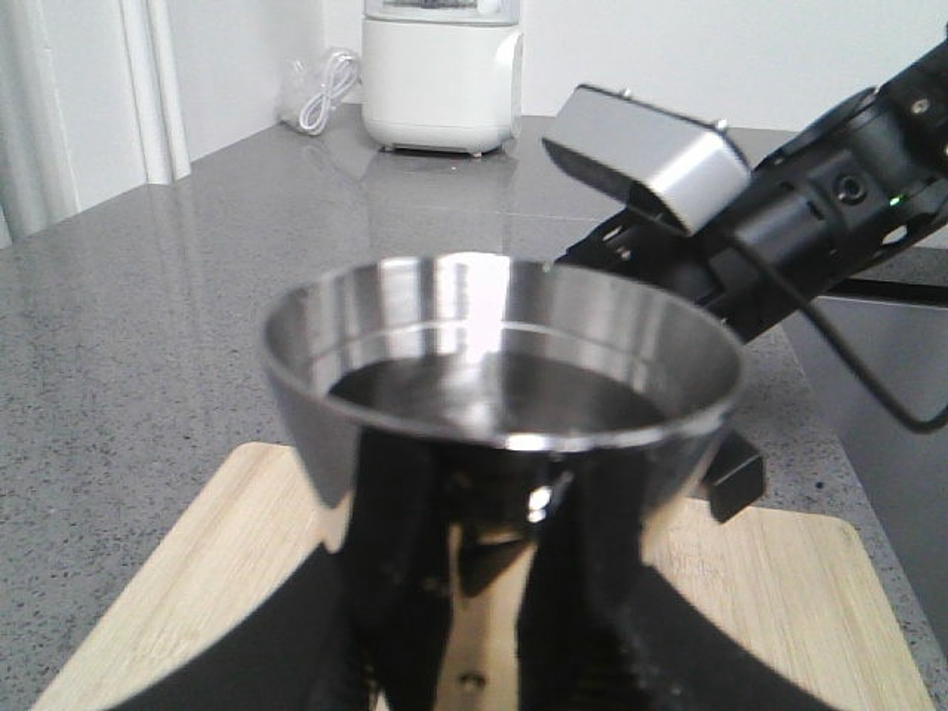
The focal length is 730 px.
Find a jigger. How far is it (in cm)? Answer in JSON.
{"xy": [505, 421], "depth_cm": 12.5}
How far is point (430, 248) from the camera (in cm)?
64.5
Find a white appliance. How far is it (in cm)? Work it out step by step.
Pixel: (442, 59)
Endpoints: (362, 77), (519, 77)
Span in the image = 519 − 362 = 157 px
True span ≈ 19.9 cm
Depth = focal length × true span / span in the image = 730 × 19.9 / 157 = 92.5 cm
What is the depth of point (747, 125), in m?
1.217
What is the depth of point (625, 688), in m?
0.072
